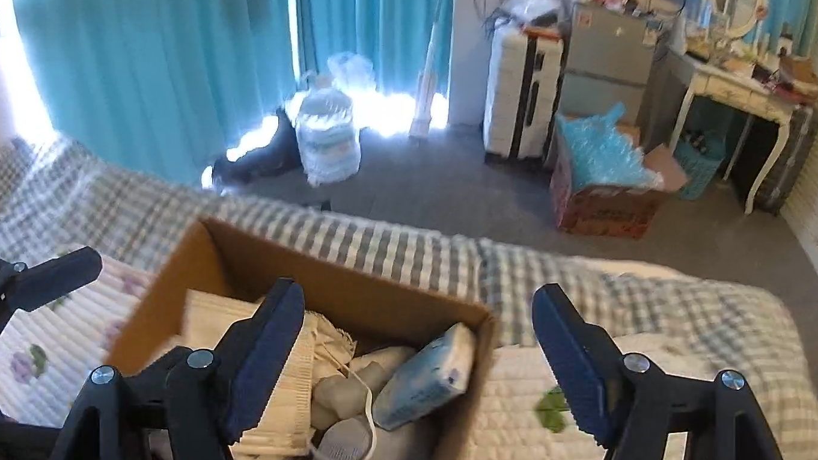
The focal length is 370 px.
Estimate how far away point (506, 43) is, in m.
1.36
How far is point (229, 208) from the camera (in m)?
0.40
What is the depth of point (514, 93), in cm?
148.5
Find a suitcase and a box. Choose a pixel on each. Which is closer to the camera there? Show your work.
Suitcase: pixel (525, 58), depth ≈ 137.9 cm
Box: pixel (217, 259), depth ≈ 25.7 cm
Depths: 25.7 < 137.9
Closer: box
